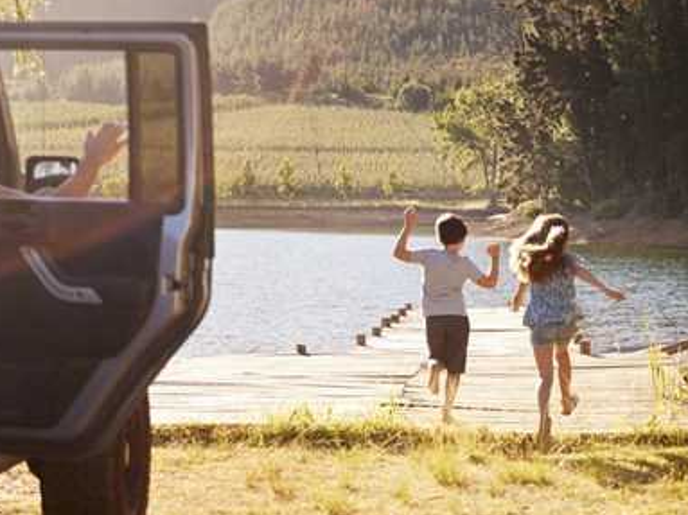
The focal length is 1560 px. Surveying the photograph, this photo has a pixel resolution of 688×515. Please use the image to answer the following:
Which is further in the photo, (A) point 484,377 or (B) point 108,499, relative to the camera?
(A) point 484,377

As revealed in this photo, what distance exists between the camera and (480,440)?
1014cm

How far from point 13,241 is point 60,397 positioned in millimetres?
550

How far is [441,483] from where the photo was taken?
869cm

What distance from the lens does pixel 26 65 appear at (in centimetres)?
1197

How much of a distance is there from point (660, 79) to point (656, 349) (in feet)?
169

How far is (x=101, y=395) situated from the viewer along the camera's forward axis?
16.8 feet

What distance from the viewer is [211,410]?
11.7 metres

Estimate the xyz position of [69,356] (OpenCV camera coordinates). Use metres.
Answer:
(-0.92, 0.33, 5.22)

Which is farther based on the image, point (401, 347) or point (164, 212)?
point (401, 347)

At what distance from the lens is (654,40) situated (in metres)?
63.1

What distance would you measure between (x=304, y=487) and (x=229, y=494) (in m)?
0.45

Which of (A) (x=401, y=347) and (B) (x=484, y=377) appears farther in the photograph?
(A) (x=401, y=347)

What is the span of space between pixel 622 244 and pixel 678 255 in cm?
850

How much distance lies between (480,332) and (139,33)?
15662mm

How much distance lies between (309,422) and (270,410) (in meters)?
1.13

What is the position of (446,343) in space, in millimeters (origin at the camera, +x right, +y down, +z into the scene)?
(725, 611, 11029)

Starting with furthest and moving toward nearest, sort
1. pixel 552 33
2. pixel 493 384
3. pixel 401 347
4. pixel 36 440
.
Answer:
pixel 552 33 → pixel 401 347 → pixel 493 384 → pixel 36 440

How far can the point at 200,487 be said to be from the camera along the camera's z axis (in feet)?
28.7

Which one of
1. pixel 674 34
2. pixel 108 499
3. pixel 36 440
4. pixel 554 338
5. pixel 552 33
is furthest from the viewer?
pixel 552 33

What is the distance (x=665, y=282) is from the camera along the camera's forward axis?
139 ft

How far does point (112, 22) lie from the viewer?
5.17 m

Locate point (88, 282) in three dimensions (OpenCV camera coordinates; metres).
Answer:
(-0.87, 0.09, 5.28)
